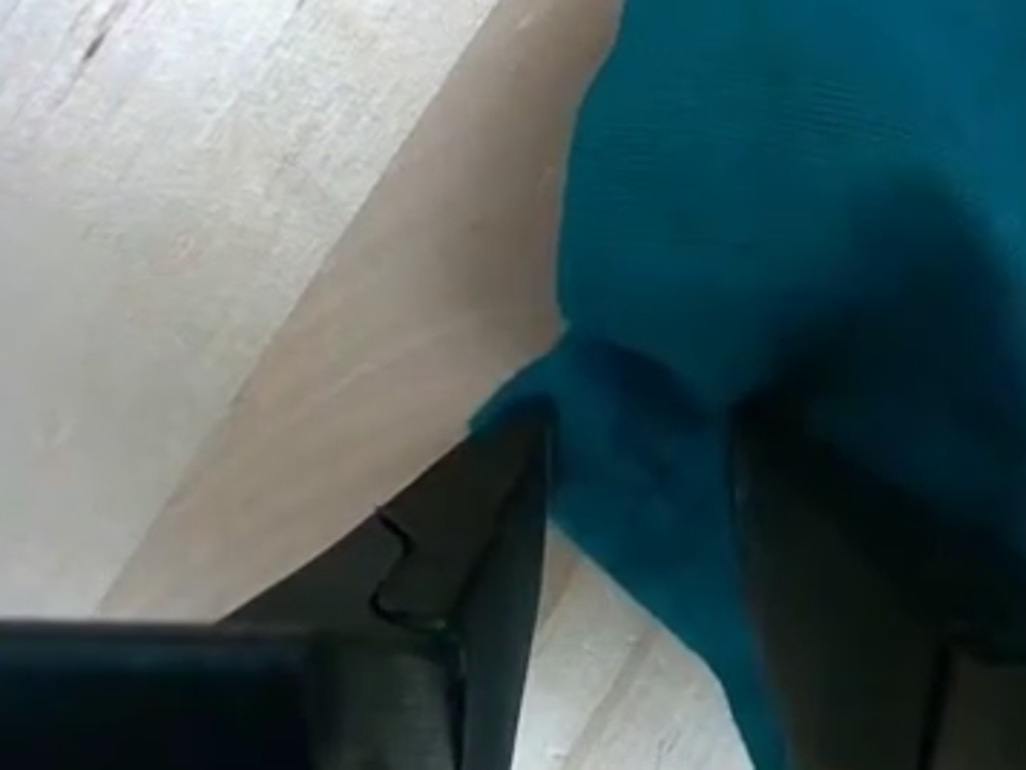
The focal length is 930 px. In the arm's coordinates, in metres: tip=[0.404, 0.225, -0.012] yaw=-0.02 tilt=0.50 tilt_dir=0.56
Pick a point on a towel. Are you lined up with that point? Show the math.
Towel: pixel (630, 507)
Going straight down, the gripper lands at: (631, 442)
Error right in the picture ≈ -0.005 m
Error up in the picture ≈ -0.004 m
Picture right, in the arm's axes = (cos(yaw), sin(yaw)) = (cos(-0.02), sin(-0.02)) = (1.000, -0.020)
Picture up, in the arm's axes = (-sin(yaw), cos(yaw)) = (0.020, 1.000)
Move = error right * picture right + error up * picture up = -0.005 * (1.000, -0.020) + (-0.004) * (0.020, 1.000) = (-0.005, -0.004) m
New position = tip + move = (0.404, 0.225) + (-0.005, -0.004) = (0.399, 0.221) m
Length of the move = sqrt((-0.005)^2 + (-0.004)^2) = 0.006 m
Lined up (within 0.02 m)? 0.006 < 0.02, so yes
